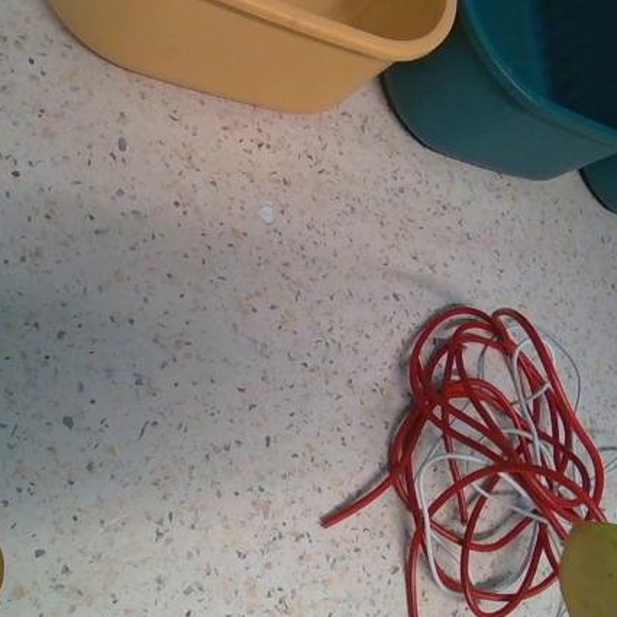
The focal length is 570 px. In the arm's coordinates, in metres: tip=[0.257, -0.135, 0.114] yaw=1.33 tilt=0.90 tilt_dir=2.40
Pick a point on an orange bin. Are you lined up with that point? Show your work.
Orange bin: at (286, 54)
Where the gripper would land if lowered vertically: (112, 530)
Gap right in the picture ~ 0.034 m
Gap up in the picture ~ 0.162 m
Picture right, in the arm's axes = (cos(yaw), sin(yaw)) = (cos(1.33), sin(1.33)) = (0.238, 0.971)
Picture up, in the arm's axes = (-sin(yaw), cos(yaw)) = (-0.971, 0.238)
Move = gap right * picture right + gap up * picture up = 0.034 * (0.238, 0.971) + 0.162 * (-0.971, 0.238) = (-0.149, 0.072) m
New position = tip + move = (0.257, -0.135) + (-0.149, 0.072) = (0.108, -0.063) m
Distance to move = sqrt((-0.149)**2 + 0.072**2) = 0.165 m
Lined up (within 0.02 m)? 0.165 >= 0.02, so no
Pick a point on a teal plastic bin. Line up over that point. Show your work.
Teal plastic bin: at (488, 112)
Where the gripper would land if lowered vertically: (112, 530)
Gap right in the picture ~ 0.141 m
Gap up in the picture ~ 0.180 m
Picture right, in the arm's axes = (cos(yaw), sin(yaw)) = (cos(1.33), sin(1.33)) = (0.238, 0.971)
Picture up, in the arm's axes = (-sin(yaw), cos(yaw)) = (-0.971, 0.238)
Move = gap right * picture right + gap up * picture up = 0.141 * (0.238, 0.971) + 0.180 * (-0.971, 0.238) = (-0.141, 0.180) m
New position = tip + move = (0.257, -0.135) + (-0.141, 0.180) = (0.116, 0.045) m
Distance to move = sqrt((-0.141)**2 + 0.180**2) = 0.229 m
Already lined up (within 0.02 m)? 0.229 >= 0.02, so no
